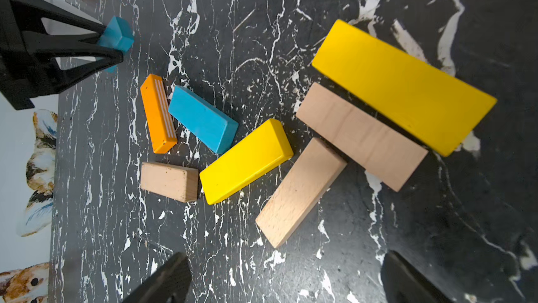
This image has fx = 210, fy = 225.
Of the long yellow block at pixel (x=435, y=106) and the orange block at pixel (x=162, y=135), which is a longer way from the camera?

The orange block is further.

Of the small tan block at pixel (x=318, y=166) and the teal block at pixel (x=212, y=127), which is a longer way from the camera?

The teal block is further.

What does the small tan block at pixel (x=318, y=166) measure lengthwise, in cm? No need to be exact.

It comes to about 8 centimetres.

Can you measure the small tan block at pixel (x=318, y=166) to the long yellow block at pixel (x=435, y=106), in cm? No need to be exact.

They're about 7 centimetres apart.

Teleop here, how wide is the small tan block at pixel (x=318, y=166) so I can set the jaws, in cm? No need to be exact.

I'd put it at 3 centimetres.

